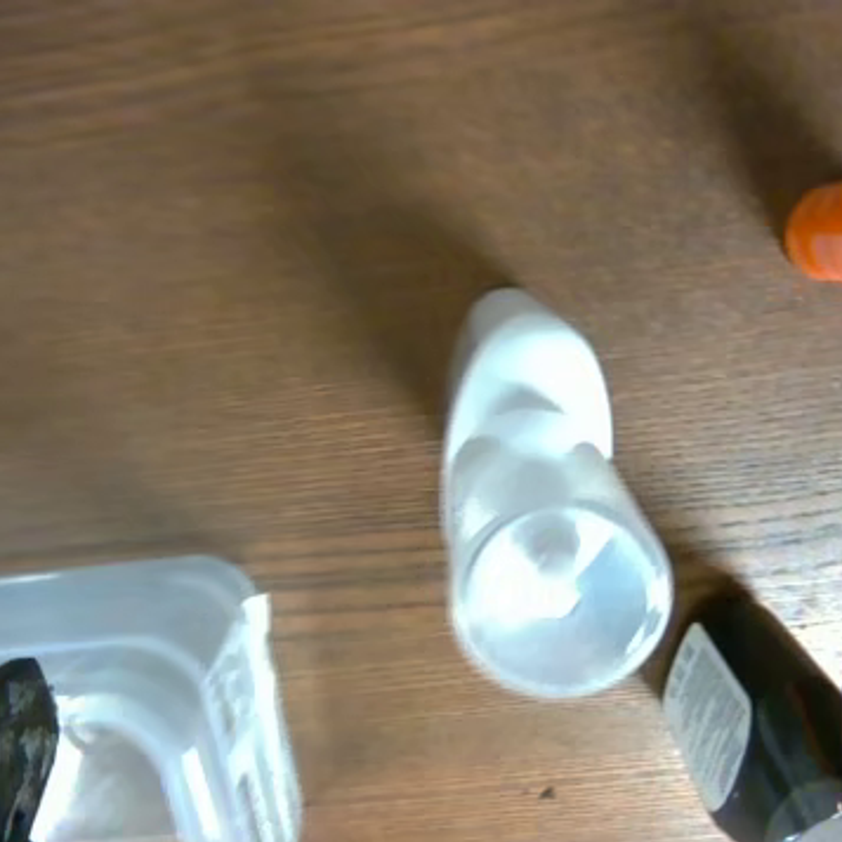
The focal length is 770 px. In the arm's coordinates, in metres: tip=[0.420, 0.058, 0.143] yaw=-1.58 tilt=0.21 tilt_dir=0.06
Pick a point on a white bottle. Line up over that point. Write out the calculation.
White bottle: at (553, 546)
Where the gripper would land: (427, 430)
Error right in the picture: about 0.019 m
Error up in the picture: about 0.014 m (as if seen from straight overhead; perspective puts the point's pixel below the landing spot)
Picture right, in the arm's axes = (cos(yaw), sin(yaw)) = (cos(-1.58), sin(-1.58)) = (-0.009, -1.000)
Picture up, in the arm's axes = (-sin(yaw), cos(yaw)) = (1.000, -0.009)
Move = error right * picture right + error up * picture up = 0.019 * (-0.009, -1.000) + 0.014 * (1.000, -0.009) = (0.014, -0.019) m
Goal = tip + move = (0.420, 0.058) + (0.014, -0.019) = (0.434, 0.039) m
Length of the move = sqrt(0.014^2 + (-0.019)^2) = 0.024 m
Lined up already (within 0.02 m)? 0.024 >= 0.02, so no
